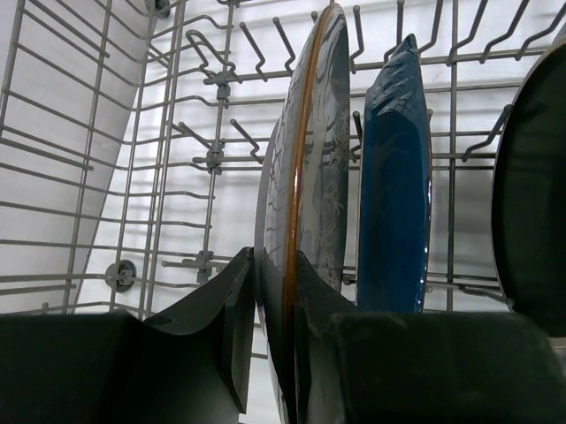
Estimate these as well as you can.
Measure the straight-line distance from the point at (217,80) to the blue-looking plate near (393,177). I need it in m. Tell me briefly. Looks like 0.247 m.
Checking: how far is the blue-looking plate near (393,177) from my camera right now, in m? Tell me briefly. Approximately 0.167 m.
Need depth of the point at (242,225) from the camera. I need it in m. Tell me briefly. The camera is 0.339 m from the point at (242,225).
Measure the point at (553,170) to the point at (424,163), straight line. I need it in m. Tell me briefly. About 0.064 m.
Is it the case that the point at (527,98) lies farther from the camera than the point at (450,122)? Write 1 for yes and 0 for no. 0
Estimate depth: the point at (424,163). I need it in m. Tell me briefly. Maybe 0.157 m.
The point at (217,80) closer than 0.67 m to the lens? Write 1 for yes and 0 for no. 1
